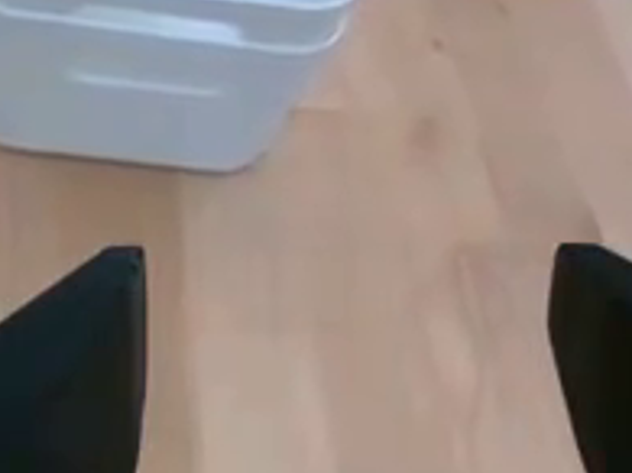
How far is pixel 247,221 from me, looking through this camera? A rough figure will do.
approx. 40 centimeters
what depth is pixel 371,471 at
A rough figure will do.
approx. 36 centimeters
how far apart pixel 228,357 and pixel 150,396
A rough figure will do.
approx. 3 centimeters
